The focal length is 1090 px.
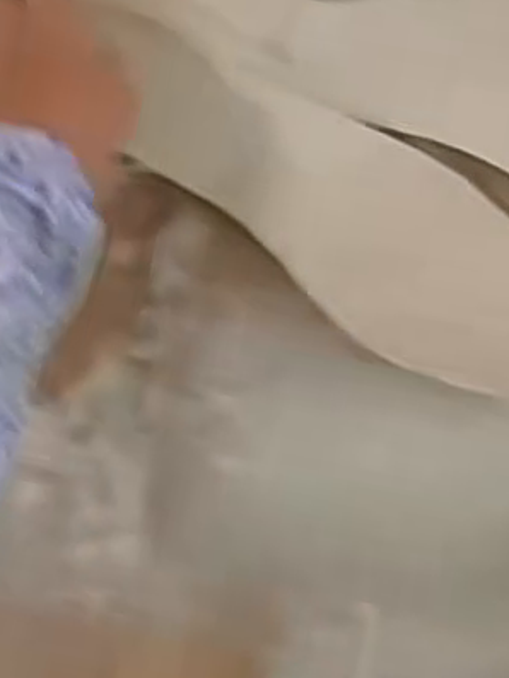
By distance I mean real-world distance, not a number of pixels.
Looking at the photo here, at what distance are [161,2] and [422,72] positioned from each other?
12.9 cm

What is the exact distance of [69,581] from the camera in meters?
0.533

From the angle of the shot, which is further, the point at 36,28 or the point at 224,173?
the point at 224,173

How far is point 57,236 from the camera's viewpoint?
1.297 ft

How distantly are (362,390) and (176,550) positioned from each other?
0.108m

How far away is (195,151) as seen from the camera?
50.0cm

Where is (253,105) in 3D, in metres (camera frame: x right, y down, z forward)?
(-0.001, -0.109, 0.503)

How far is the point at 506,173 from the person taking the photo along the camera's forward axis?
529 mm

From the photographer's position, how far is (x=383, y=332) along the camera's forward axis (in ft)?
1.691

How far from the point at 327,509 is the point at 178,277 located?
4.98 inches

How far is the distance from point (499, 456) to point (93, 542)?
0.193m

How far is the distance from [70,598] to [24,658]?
32 millimetres

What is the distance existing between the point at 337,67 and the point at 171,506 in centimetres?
21.5

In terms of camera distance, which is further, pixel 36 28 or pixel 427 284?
pixel 427 284

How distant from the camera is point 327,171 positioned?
1.715 ft

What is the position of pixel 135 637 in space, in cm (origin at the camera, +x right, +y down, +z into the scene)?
(-4.9, 12.4, 48.5)

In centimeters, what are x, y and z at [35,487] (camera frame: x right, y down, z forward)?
(-10.3, 6.9, 54.0)

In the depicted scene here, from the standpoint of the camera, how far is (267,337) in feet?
1.693

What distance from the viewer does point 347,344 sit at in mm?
516

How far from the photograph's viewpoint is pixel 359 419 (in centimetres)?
50.4

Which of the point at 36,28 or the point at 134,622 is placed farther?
the point at 134,622
